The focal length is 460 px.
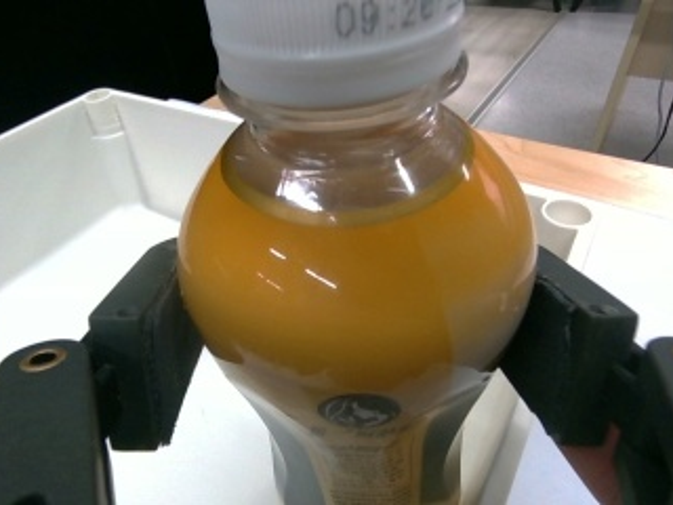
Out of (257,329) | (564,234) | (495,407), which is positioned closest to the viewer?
(257,329)

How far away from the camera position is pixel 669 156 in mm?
1523

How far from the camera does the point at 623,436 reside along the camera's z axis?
0.228 feet

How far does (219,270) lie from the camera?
6.6 cm

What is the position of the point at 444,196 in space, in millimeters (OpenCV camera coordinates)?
(15, -8, 64)

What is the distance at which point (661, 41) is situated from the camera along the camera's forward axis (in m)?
1.146

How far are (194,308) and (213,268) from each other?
0.035ft

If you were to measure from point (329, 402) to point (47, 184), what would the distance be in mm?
278

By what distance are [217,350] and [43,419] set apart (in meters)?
0.025

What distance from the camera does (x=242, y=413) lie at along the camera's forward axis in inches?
7.95

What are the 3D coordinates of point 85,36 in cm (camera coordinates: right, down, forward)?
(-59.1, -50.7, 104.1)

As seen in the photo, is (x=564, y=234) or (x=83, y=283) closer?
(x=564, y=234)

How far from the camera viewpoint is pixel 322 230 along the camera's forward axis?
0.200 ft

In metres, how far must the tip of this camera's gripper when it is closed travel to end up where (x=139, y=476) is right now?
0.141

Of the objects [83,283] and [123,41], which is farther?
[123,41]

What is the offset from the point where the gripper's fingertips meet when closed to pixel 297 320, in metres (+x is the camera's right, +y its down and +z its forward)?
(-0.009, 0.003, -0.053)

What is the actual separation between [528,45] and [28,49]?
2237 mm

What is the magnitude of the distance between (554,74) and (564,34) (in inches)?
20.73

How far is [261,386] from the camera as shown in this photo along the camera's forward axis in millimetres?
69

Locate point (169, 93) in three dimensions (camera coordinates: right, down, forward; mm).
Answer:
(-478, -453, 1280)

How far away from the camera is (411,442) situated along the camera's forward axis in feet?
0.251

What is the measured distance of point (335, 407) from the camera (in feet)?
0.218

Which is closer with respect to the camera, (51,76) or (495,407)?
(495,407)

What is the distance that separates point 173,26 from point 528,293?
1388 mm

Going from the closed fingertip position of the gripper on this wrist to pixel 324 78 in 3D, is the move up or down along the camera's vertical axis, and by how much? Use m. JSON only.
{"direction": "up", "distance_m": 0.027}

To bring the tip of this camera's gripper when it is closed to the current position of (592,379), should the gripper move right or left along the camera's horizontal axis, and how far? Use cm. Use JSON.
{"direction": "right", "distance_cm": 3.6}

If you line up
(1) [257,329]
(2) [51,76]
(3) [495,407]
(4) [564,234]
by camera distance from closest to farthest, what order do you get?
(1) [257,329]
(4) [564,234]
(3) [495,407]
(2) [51,76]
